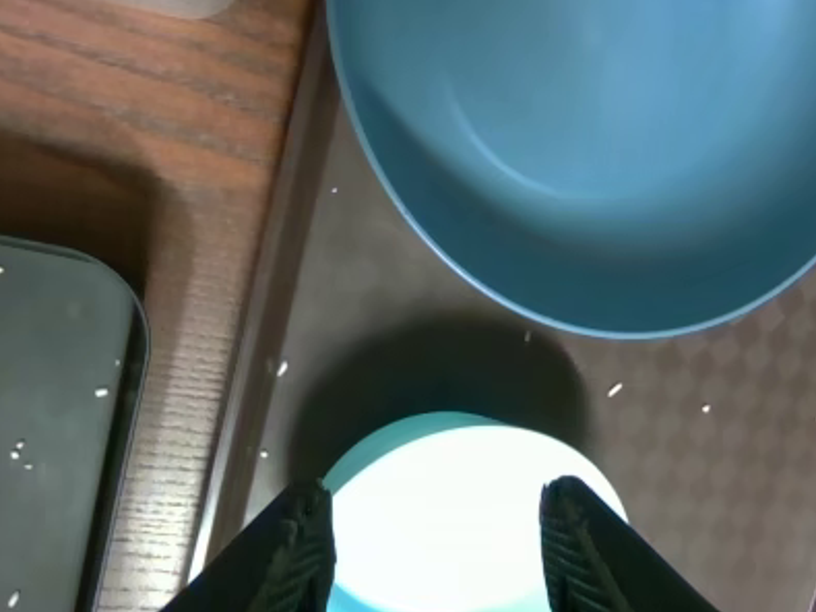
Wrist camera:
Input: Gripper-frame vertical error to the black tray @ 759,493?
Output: down by 14.6 cm
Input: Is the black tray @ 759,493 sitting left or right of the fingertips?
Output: right
